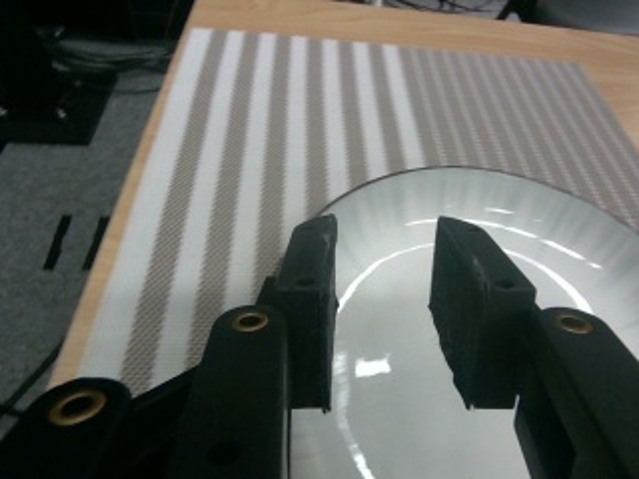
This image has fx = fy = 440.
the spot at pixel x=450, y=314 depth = 91 mm.
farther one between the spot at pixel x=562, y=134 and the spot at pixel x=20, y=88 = The spot at pixel x=20, y=88.
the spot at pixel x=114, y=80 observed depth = 1258 mm.
